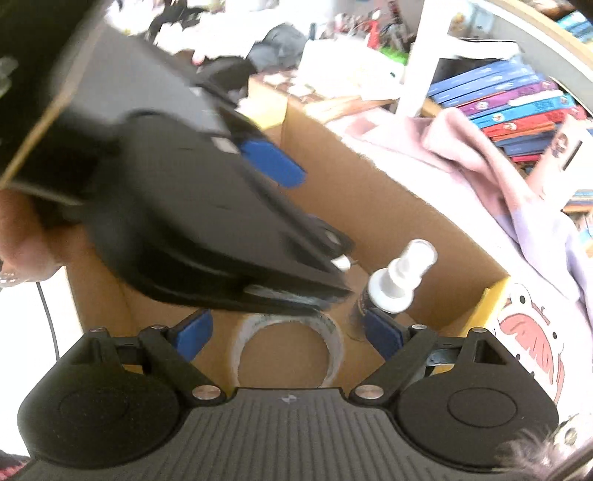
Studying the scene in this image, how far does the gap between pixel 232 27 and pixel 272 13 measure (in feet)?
0.338

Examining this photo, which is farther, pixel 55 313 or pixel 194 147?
pixel 55 313

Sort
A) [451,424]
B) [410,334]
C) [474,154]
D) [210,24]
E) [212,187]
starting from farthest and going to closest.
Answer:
1. [210,24]
2. [474,154]
3. [410,334]
4. [212,187]
5. [451,424]

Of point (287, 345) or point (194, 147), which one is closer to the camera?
point (194, 147)

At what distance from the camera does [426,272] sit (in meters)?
0.194

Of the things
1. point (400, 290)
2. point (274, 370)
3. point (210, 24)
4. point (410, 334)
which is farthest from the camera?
point (210, 24)

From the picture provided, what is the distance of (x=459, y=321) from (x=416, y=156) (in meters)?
0.292

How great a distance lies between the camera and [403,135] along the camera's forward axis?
1.207ft

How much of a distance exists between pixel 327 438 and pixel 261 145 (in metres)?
0.148

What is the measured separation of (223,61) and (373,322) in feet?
2.053

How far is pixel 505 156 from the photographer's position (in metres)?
0.380

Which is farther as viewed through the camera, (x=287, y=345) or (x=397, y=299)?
(x=287, y=345)

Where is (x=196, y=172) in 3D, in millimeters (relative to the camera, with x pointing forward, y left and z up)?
(62, 22, 18)

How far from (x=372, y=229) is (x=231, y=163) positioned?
17.5 centimetres

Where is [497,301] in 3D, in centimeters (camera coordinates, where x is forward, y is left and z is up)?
(12.6, -12.3, -3.2)

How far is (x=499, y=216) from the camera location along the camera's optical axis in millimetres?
320

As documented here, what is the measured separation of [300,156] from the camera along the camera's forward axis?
25.5cm

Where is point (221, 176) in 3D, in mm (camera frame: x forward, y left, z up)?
(68, 17, 18)

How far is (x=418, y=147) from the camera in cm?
36.8

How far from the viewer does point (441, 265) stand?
18.0 cm

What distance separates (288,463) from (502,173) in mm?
421

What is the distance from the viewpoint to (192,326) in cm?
10.4

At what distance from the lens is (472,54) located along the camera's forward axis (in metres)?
0.302
